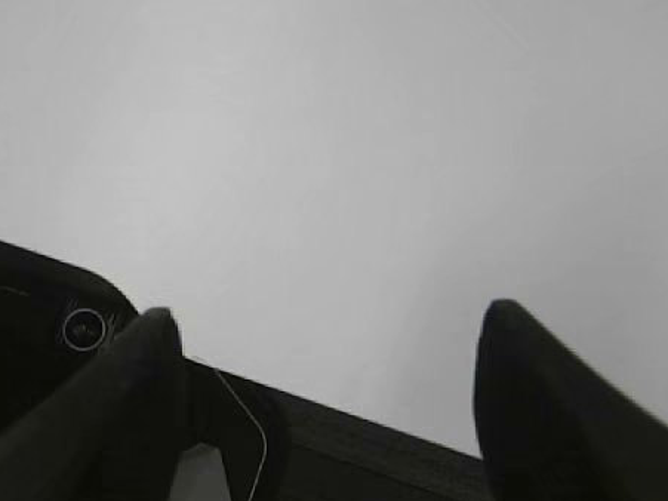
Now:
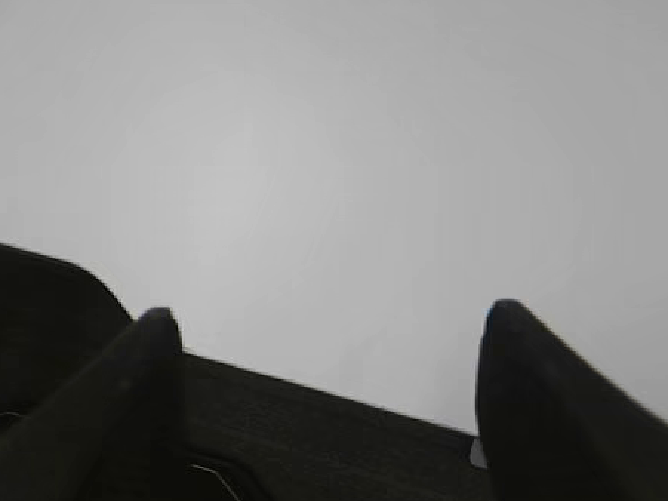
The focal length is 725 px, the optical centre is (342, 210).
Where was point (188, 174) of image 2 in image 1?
[207, 190]
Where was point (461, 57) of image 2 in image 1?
[484, 84]
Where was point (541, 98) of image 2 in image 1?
[557, 136]
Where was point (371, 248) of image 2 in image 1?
[378, 278]
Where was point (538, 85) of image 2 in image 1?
[556, 121]
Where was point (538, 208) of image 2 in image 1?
[539, 249]
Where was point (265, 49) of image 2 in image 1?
[287, 60]
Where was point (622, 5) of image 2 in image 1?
[653, 38]
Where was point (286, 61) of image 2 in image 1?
[308, 75]
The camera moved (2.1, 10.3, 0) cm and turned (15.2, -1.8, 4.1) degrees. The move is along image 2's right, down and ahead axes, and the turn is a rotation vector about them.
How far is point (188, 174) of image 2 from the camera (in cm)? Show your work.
Match in image 1: (207, 190)
Lens distortion: small
With the camera's turn undone = (207, 190) rotated by (-15.2, 1.8, -4.1) degrees = (233, 394)
Shift in y = 394 - 174 = 220 px
Pixels from centre = 394 - 210 = 184 px
Depth = (focal length * move down - pixels from centre * move ahead) / shift = (725 * 10.3 - 184 * 0) / 220 = (7467.5 - 0) / 220 = 7467.5 / 220 = 33.9 cm
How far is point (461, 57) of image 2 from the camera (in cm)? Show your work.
Match in image 1: (484, 84)
Lens distortion: small
With the camera's turn undone = (484, 84) rotated by (-15.2, 1.8, -4.1) degrees = (504, 267)
Shift in y = 267 - 57 = 210 px
Pixels from centre = 267 - 210 = 57 px
Depth = (focal length * move down - pixels from centre * move ahead) / shift = (725 * 10.3 - 57 * 0) / 210 = (7467.5 - 0) / 210 = 7467.5 / 210 = 35.6 cm
